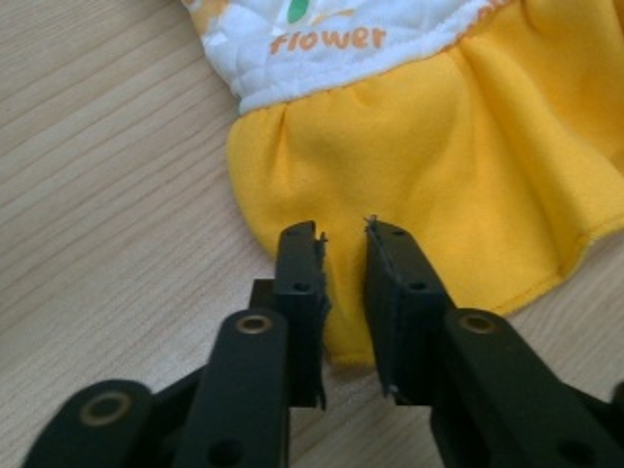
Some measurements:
Operator: Camera-to-yellow skirt near [470, 166] range (millimetres)? Leave out the unit.
Robot: 104
Operator: Can you tell me whether point [268, 225] or point [307, 385] is closer to the camera?
Robot: point [307, 385]
Operator: Find the depth of point [16, 104]. I need it in millimetres. Leave out the unit.
Robot: 142
Operator: From the camera, how far is point [192, 301] (millimetres)? Leave out the unit.
Robot: 115
